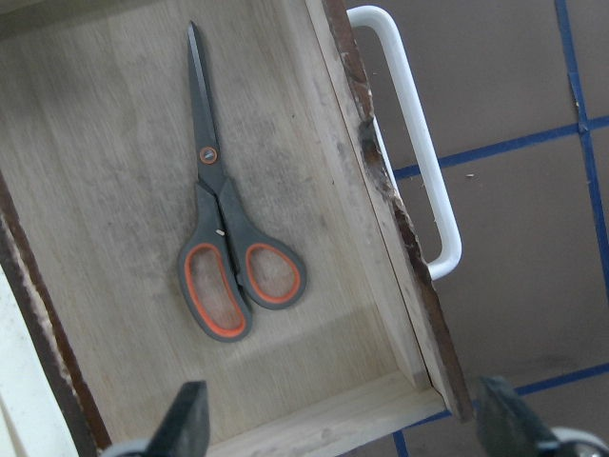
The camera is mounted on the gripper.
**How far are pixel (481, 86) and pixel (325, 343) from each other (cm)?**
I get 27.1 cm.

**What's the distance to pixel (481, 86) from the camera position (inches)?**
It's about 15.7 in away.

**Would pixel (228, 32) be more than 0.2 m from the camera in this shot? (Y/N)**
Y

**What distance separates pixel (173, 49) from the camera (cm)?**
Somewhere near 26.7 cm.

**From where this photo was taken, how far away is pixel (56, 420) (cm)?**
About 20.0 cm.

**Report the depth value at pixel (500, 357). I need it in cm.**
43.3 cm.

